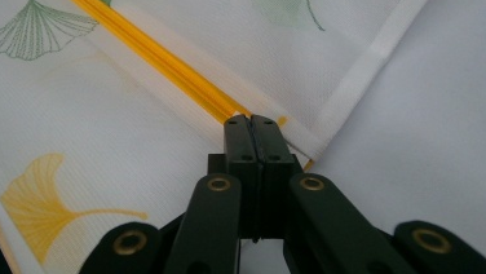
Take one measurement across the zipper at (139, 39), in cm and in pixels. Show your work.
Physical size ~ 1.2 cm
Edge pixels: (132, 50), (145, 33)
Size in pixels = sqrt((145 - 132)**2 + (50 - 33)**2) = 21 px
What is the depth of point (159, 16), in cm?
16.0
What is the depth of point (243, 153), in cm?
7.9
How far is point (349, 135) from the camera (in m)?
0.104
